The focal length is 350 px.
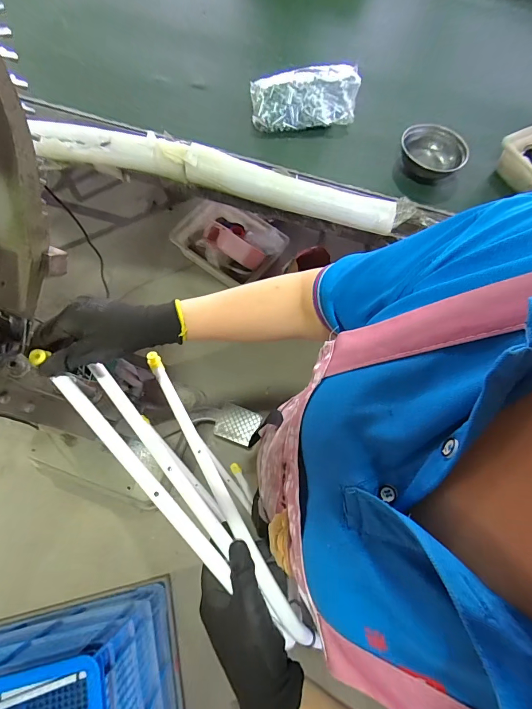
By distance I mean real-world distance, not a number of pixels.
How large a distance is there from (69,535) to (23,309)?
4.364 ft

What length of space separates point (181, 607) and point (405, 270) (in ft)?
4.87

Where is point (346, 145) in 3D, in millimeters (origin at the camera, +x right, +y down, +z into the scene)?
(220, -575, 959)

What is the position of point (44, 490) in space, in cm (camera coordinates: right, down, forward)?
(-84.2, 51.5, 132.5)

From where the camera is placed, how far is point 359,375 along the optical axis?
250 millimetres

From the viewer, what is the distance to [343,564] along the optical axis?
0.22 meters

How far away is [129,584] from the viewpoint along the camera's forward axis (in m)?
1.23

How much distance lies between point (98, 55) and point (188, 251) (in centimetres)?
82.4

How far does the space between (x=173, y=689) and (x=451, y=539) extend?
51.73 inches

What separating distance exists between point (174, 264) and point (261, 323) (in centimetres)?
159.4

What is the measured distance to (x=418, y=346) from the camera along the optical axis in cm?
22.8

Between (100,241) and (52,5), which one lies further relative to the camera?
(100,241)

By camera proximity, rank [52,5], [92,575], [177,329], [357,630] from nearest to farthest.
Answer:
1. [357,630]
2. [177,329]
3. [52,5]
4. [92,575]

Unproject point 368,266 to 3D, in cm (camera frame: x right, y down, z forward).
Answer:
(9.4, -8.1, 32.2)

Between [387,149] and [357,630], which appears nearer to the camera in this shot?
[357,630]

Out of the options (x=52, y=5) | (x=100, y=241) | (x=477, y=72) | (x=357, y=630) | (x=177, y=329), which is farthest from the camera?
(x=100, y=241)

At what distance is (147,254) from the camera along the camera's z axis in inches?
70.51

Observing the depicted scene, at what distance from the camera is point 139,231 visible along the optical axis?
5.874 ft

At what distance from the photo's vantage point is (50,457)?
4.326 ft

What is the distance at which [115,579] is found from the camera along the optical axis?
4.076 ft

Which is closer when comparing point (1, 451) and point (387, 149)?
point (387, 149)

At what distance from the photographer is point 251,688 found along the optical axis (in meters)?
0.29

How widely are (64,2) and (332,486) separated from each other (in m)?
1.32
